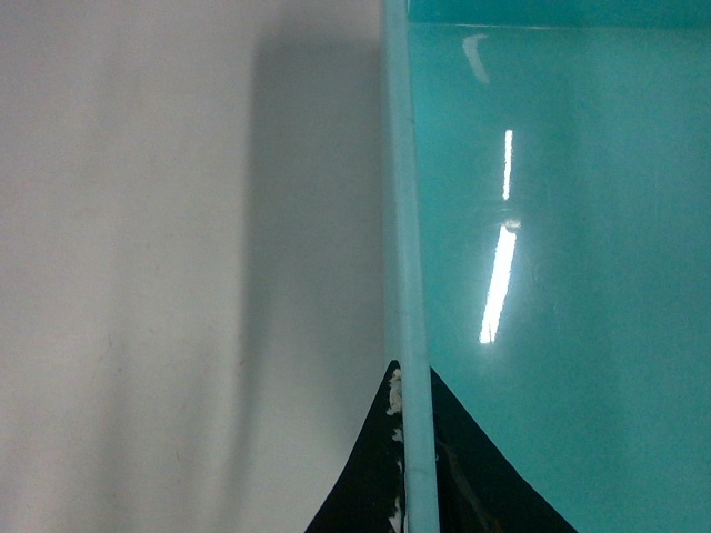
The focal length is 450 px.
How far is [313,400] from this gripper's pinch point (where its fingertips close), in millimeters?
75

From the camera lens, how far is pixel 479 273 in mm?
170

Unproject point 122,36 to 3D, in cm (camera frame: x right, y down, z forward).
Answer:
(-10.4, -10.3, 19.1)

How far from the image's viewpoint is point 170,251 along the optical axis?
17.0cm

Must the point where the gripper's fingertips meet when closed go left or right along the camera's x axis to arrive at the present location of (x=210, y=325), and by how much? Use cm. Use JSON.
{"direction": "left", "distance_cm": 6.5}

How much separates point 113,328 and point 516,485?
6.23 inches

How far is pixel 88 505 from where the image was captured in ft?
0.532

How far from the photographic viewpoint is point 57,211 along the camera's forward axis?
0.169 metres

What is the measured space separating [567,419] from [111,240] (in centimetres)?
18.0

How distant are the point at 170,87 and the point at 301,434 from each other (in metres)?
0.151

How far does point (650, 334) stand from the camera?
0.171 meters

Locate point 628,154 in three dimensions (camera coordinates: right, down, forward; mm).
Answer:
(110, -51, 187)

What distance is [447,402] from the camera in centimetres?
7.8

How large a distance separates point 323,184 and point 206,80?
0.069m

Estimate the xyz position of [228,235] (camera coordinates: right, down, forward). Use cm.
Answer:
(-5.3, -1.6, 17.4)

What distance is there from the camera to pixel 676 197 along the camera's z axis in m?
0.185

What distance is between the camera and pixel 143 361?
6.44 inches

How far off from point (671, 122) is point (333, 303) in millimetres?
164

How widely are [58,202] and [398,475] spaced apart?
0.171 meters

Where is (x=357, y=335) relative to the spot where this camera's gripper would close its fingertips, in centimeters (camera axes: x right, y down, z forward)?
(-1.2, 0.1, 7.8)

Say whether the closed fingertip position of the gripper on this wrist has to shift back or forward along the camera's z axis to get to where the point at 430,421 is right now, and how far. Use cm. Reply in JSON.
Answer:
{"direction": "back", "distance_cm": 2.5}

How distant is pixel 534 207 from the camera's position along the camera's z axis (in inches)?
7.01
